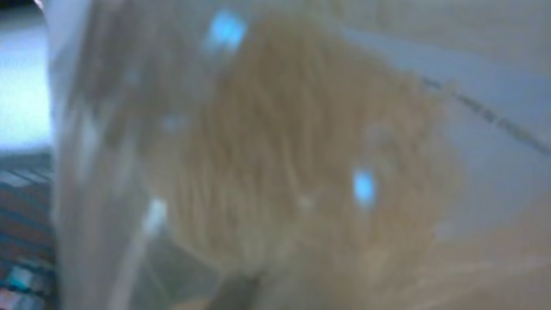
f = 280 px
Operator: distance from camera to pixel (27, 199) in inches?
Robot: 19.0 inches
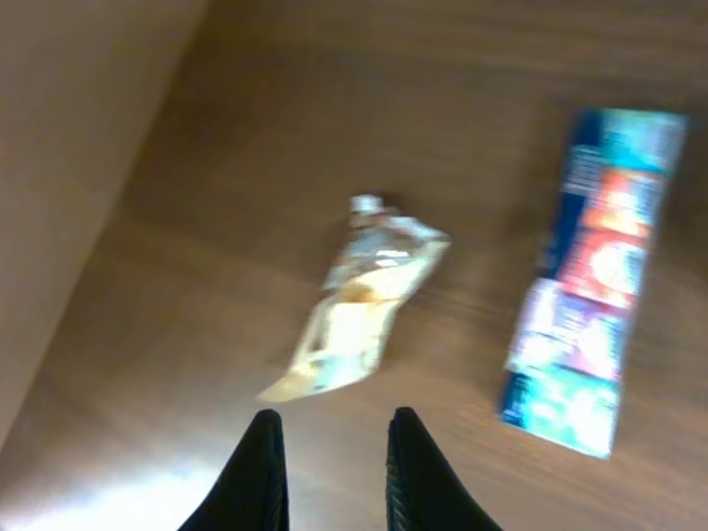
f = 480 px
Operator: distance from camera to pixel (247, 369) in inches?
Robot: 19.4 inches
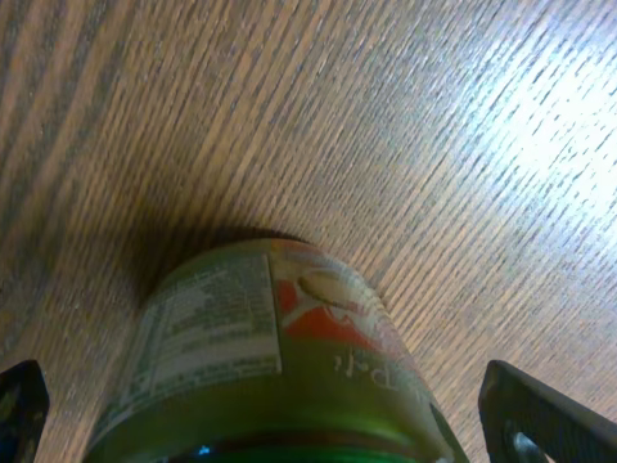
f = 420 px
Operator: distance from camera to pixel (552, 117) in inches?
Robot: 4.0 inches
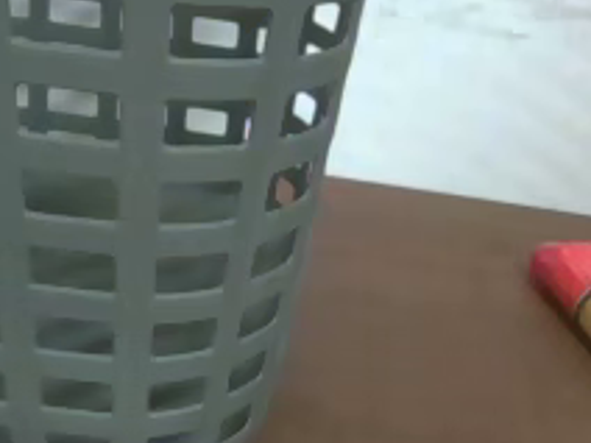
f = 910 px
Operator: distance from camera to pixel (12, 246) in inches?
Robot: 9.4 inches
